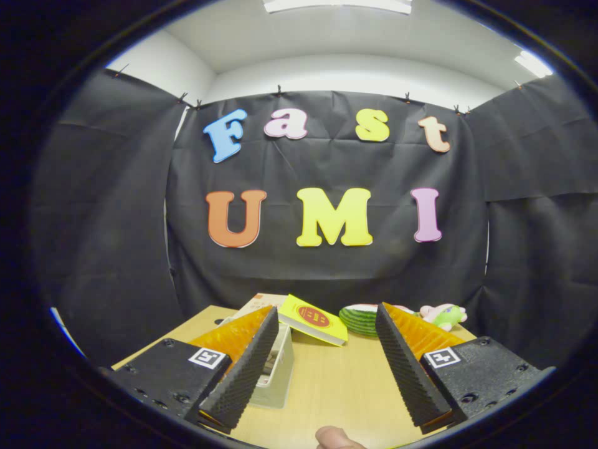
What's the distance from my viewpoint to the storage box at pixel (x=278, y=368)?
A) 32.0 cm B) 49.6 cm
A)
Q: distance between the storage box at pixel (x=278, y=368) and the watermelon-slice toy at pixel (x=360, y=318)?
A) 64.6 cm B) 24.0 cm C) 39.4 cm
C)
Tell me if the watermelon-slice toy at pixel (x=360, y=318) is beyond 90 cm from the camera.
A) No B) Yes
A)
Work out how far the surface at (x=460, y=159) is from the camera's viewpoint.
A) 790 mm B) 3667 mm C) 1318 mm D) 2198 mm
A)
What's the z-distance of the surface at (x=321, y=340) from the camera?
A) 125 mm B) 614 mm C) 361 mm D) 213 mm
B)
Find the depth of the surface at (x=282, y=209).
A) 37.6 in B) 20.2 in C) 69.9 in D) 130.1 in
A)
